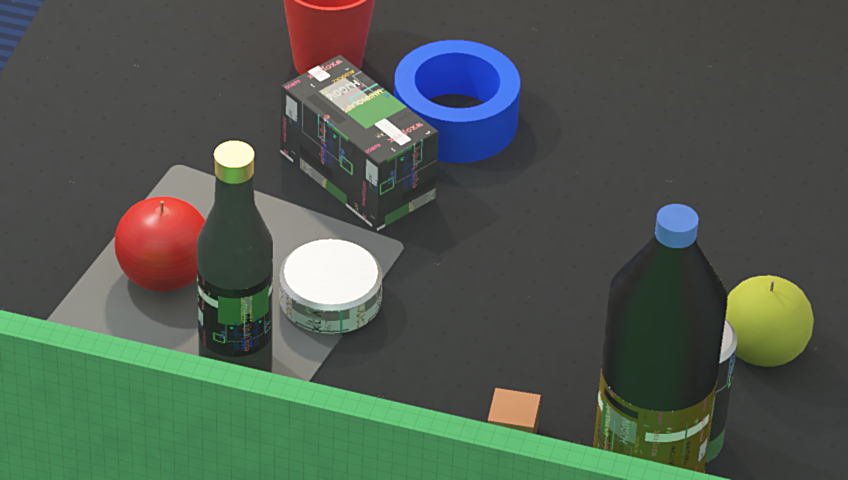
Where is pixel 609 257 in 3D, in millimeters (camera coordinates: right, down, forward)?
(158, 15, 2780)

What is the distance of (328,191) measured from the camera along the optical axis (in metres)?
2.828

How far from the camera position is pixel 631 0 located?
119.51 inches

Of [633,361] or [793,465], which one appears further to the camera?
[793,465]

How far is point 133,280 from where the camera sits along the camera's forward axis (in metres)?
2.703

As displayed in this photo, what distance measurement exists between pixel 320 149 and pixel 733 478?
0.477 metres

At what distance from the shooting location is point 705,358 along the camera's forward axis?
240.9cm

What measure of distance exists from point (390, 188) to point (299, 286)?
5.48 inches

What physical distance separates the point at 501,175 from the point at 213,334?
1.195 feet

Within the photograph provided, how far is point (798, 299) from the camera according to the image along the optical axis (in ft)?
8.718

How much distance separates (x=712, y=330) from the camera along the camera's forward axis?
239.3 centimetres

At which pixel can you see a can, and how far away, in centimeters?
(330, 286), 268.8 centimeters

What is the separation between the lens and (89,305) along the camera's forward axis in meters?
2.712

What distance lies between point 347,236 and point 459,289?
11.2 cm

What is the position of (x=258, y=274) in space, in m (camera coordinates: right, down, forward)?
(-0.130, 0.027, 2.565)

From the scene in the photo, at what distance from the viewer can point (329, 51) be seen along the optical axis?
2900 millimetres

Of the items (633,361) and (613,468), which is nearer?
(613,468)

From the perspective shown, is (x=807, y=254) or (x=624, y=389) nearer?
(x=624, y=389)
